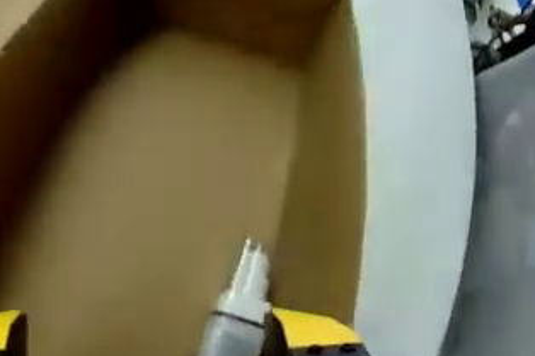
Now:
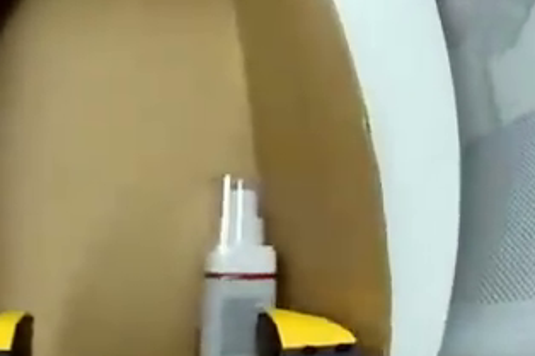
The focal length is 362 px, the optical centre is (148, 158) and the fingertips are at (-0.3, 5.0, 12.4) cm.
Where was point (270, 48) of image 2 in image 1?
[315, 151]
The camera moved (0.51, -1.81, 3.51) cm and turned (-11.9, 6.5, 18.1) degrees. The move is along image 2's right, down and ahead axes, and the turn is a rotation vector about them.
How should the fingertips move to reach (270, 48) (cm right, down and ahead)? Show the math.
Match in image 1: (315, 151)
Lens distortion: too large to triangulate
Depth ≈ 15.2 cm
Right of the camera ≈ 5.5 cm
Down from the camera ≈ -5.0 cm
From the fingertips = (right, down, depth) - fingertips = (5.5, -5.0, 15.2) - (-0.3, 5.0, 12.4) = (5.8, -10.0, 2.8) cm
Would the fingertips close on that exact spot? no
